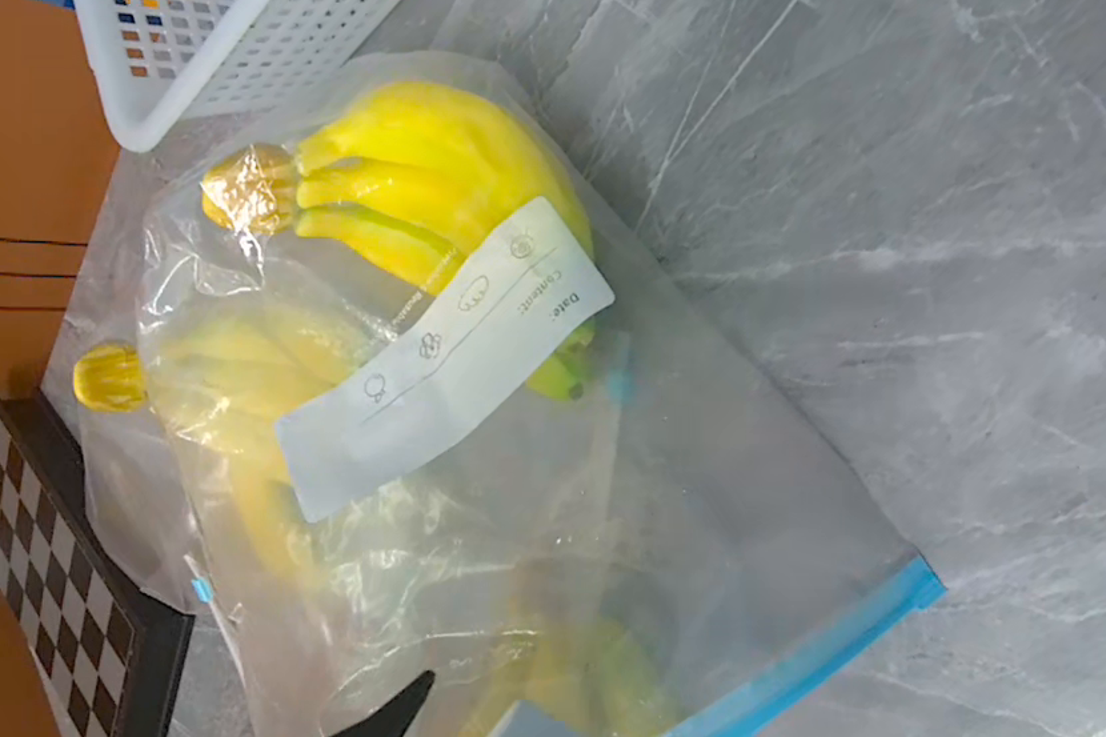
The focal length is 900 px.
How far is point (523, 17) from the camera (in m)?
0.427
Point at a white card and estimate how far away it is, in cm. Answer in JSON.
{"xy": [525, 291], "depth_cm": 33.3}
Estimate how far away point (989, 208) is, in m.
0.304
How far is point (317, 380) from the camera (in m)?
0.371
